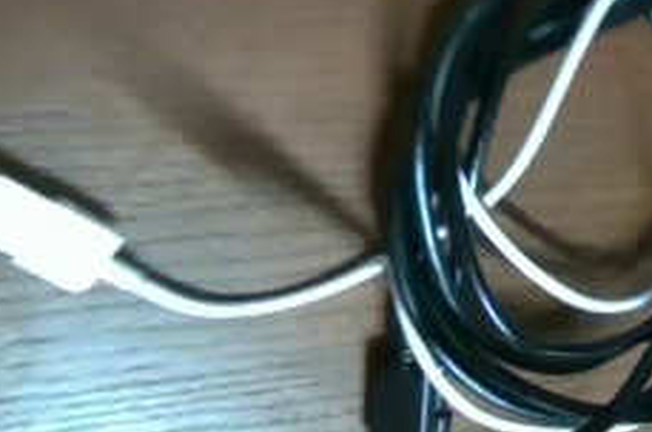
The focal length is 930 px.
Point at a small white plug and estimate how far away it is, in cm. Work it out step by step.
Position in the image: (46, 234)
Endpoints: (20, 265), (54, 199)
Apparent span = sqrt((54 - 20)**2 + (265 - 199)**2) = 74 px
Actual span ~ 1.4 cm
Distance from the camera = focal length * actual span / apparent span = 930 * 1.4 / 74 = 17.6 cm
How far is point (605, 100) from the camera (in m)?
0.229
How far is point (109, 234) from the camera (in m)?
0.181
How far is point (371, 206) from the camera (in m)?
0.208
